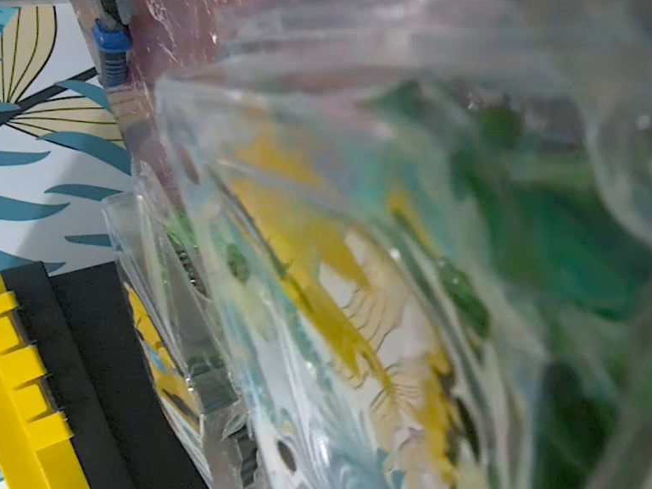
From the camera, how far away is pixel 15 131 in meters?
0.738

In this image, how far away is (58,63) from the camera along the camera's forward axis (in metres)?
0.761

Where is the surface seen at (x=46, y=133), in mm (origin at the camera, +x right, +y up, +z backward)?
(-282, 105, -747)

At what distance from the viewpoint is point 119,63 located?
52.8 cm

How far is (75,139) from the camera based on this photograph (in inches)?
29.68

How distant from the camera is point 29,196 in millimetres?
733

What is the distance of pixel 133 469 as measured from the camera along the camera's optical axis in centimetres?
54.9

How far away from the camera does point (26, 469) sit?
0.536 metres

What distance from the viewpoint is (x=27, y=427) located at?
1.754 ft

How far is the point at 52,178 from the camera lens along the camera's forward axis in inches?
29.21
